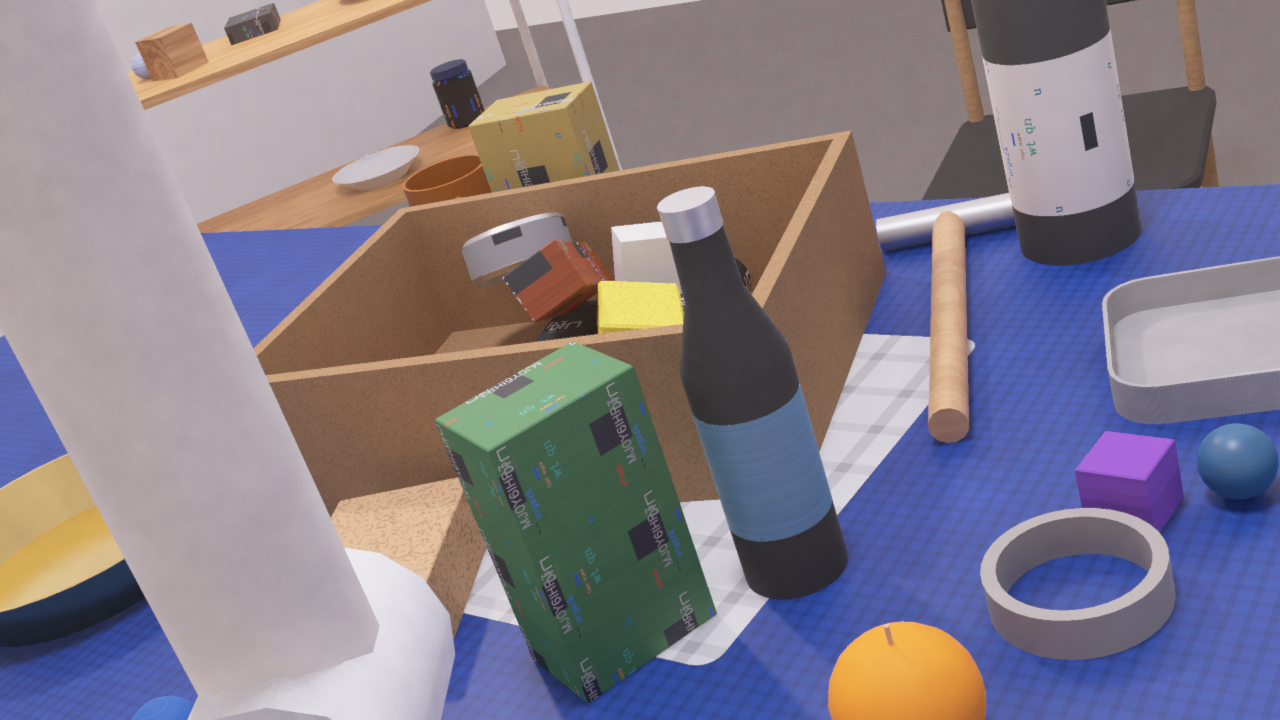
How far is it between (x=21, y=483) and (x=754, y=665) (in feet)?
2.26

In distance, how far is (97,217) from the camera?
16.25 inches

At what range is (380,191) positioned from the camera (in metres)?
2.21

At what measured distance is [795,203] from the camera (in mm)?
1123

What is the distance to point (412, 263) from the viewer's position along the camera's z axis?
124.1cm

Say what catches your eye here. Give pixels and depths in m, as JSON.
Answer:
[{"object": "box", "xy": [556, 279], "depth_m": 0.962}, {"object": "cube", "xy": [1132, 477], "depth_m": 0.750}]

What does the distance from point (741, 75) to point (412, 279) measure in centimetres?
394.6

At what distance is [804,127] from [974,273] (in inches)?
131.23

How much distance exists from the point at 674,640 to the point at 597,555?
0.257ft

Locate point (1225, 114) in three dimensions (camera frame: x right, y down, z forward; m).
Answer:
(1.413, -0.592, 3.530)

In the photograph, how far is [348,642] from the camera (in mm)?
491

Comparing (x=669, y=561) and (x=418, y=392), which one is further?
(x=418, y=392)

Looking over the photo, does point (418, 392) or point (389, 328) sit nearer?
point (418, 392)

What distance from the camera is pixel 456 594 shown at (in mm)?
888

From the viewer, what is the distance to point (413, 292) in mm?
1237

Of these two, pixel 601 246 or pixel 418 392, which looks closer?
pixel 418 392

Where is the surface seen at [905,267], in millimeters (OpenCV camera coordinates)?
(207, -72, 1141)

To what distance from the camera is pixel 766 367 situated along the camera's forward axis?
752 mm
